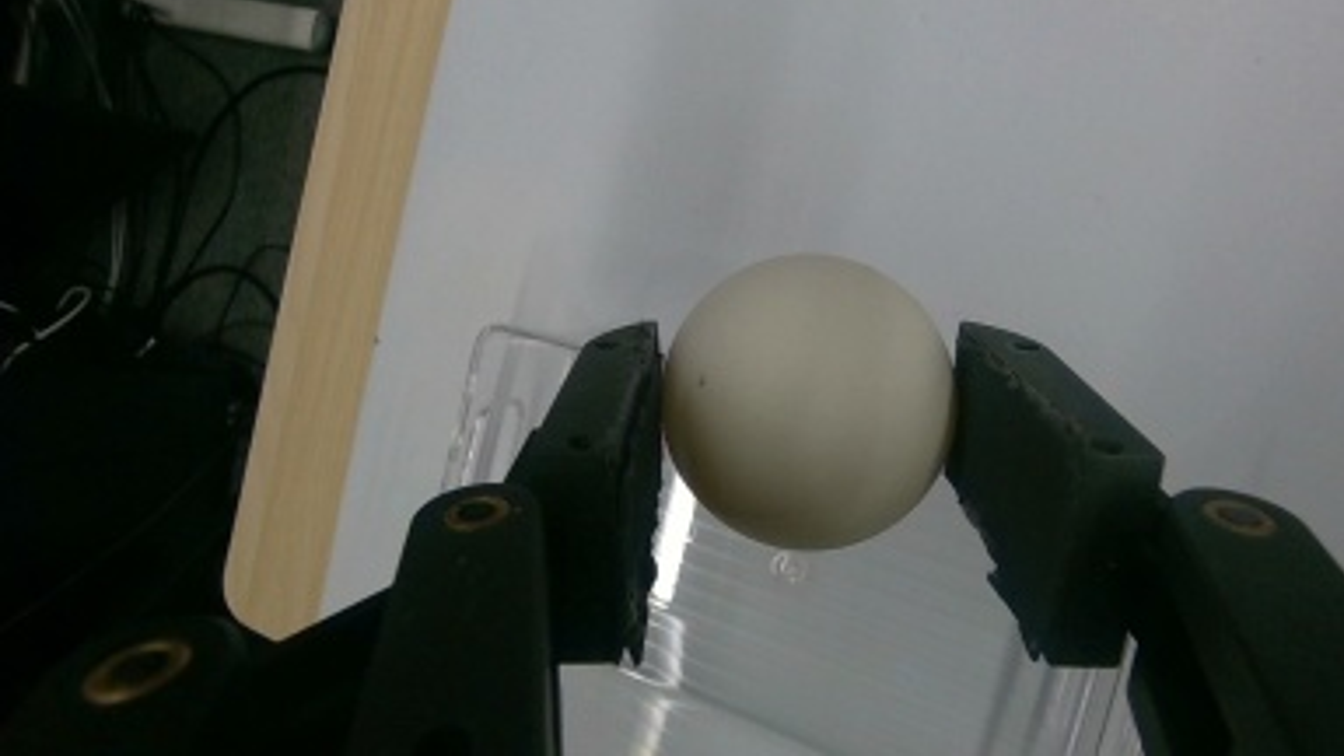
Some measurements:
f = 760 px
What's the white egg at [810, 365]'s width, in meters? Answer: My estimate is 0.037 m.
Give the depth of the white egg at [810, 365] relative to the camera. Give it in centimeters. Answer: I'd estimate 9.3 cm.
